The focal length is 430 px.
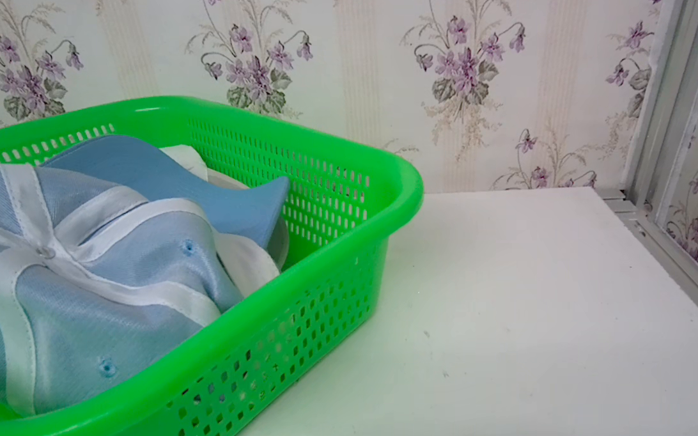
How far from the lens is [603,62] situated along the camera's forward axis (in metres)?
0.439

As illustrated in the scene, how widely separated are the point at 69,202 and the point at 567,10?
448 mm

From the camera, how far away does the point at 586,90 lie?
45.3 cm

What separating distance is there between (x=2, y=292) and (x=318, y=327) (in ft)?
0.473

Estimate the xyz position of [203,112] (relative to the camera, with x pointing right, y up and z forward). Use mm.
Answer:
(-139, 95, 451)

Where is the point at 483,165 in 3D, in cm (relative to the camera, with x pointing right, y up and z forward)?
(16.0, 5.6, 49.5)

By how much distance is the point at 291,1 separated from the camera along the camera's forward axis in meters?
0.447

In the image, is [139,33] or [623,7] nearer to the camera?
[623,7]

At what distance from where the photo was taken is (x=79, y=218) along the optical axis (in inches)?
9.75

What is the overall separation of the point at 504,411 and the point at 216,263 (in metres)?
0.177

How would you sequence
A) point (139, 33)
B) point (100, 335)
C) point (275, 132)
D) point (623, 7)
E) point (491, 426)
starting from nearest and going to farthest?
1. point (100, 335)
2. point (491, 426)
3. point (275, 132)
4. point (623, 7)
5. point (139, 33)

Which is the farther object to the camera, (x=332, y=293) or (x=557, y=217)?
(x=557, y=217)

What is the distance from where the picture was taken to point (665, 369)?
0.244 m

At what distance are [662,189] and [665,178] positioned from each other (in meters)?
0.012

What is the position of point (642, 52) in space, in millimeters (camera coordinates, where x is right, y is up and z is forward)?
(309, 161, 430)

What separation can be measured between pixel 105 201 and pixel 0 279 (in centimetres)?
6.3

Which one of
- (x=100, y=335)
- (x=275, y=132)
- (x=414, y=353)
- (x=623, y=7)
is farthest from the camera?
(x=623, y=7)

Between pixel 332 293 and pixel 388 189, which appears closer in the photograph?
pixel 332 293

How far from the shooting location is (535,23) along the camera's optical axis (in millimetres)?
432

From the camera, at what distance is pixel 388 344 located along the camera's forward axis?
286 mm

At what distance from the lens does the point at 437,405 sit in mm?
243

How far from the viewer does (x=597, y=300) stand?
300 mm

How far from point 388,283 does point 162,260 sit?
0.559 feet
